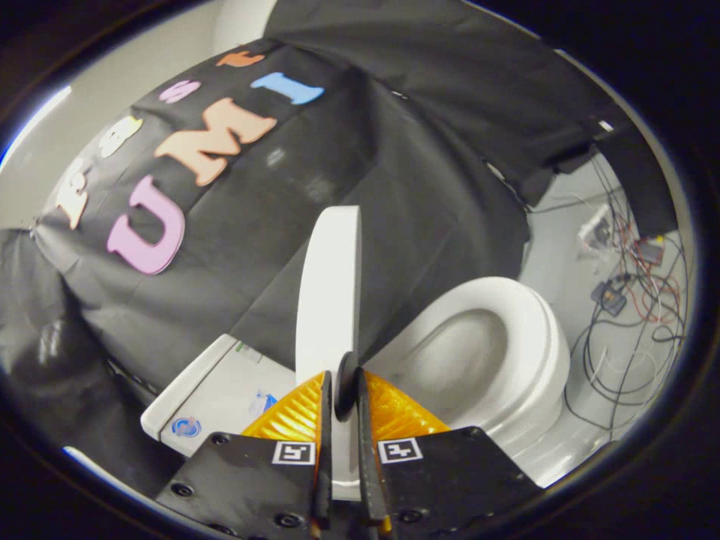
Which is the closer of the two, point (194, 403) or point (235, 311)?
point (194, 403)
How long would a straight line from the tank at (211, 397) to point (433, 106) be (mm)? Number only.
1182
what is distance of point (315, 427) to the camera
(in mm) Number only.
81
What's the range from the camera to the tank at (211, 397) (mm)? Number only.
263
